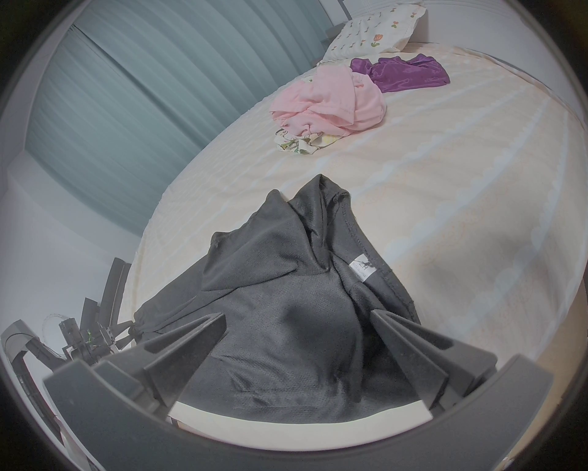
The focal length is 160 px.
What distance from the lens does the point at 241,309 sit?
0.524 ft

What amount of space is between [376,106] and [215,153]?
2.313 ft

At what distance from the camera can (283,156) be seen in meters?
0.28

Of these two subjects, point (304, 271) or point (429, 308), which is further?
point (304, 271)

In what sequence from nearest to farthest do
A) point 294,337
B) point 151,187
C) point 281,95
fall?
1. point 294,337
2. point 281,95
3. point 151,187

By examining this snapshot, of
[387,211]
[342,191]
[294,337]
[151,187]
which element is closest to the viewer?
[294,337]

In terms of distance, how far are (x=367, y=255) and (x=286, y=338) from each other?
9.8cm

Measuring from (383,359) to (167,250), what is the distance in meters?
0.54

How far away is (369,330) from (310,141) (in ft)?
0.82

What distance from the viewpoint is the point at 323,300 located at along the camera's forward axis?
4.88 inches

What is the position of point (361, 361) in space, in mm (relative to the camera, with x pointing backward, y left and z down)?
(-88, -48, 88)

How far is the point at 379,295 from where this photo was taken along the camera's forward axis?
4.25 inches

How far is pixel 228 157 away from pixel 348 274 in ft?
1.73

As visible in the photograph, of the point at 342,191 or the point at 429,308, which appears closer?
the point at 429,308

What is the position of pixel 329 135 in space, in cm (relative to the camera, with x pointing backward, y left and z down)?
(-22.0, -5.7, -15.7)

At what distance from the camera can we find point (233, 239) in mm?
219

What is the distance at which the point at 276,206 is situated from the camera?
0.19m

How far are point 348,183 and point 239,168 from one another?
29.5cm

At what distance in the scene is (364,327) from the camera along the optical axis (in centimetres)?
10.1

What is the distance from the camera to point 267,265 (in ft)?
0.53

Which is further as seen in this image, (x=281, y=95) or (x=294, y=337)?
(x=281, y=95)

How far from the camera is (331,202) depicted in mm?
168

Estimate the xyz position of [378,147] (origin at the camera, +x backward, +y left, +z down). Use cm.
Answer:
(-17.7, -11.3, -11.7)
